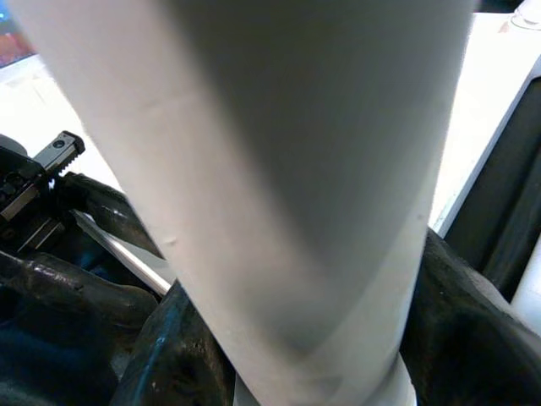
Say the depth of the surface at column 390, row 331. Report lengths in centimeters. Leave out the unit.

6.2

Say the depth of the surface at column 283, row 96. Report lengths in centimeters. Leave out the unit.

4.2

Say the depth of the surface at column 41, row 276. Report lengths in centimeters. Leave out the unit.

13.6

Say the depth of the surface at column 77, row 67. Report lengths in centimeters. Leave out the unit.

4.2

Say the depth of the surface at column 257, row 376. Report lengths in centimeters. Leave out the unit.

6.3

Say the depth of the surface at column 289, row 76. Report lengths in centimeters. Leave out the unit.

4.0

